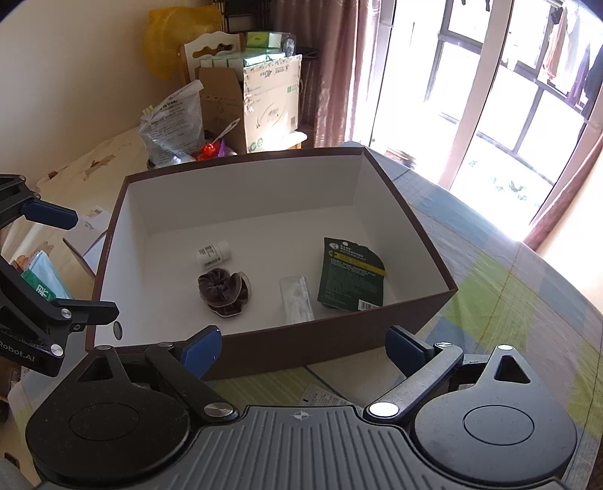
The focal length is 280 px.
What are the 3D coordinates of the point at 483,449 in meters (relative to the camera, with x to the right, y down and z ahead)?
(0.037, 0.038, 0.038)

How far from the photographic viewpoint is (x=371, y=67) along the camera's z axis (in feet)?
4.039

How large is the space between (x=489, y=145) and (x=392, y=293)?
2930 mm

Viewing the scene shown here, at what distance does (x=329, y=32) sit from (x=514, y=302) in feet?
4.548

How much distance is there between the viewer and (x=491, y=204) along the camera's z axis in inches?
69.09

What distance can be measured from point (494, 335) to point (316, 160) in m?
0.364

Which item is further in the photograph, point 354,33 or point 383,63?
point 383,63

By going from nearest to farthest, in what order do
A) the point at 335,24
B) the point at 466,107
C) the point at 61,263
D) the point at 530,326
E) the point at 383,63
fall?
the point at 530,326
the point at 61,263
the point at 335,24
the point at 466,107
the point at 383,63

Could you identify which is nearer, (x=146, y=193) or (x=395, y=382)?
(x=395, y=382)

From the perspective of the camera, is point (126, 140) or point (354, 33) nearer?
point (354, 33)

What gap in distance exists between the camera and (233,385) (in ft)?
0.938

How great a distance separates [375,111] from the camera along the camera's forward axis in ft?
5.203

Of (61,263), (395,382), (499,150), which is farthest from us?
(499,150)

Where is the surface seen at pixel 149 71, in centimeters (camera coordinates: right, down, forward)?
(-80.7, -101.0, 108.2)

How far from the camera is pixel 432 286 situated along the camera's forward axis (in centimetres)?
27.7

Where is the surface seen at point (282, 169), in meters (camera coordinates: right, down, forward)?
(-0.026, -0.129, 0.378)

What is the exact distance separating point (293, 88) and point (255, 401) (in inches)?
49.96

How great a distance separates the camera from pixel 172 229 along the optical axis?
0.413 m

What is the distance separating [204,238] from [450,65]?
293.3cm

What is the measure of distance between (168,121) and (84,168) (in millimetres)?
579

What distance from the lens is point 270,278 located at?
37.1 centimetres

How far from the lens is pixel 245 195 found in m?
0.398

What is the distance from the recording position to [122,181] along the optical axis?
945 mm
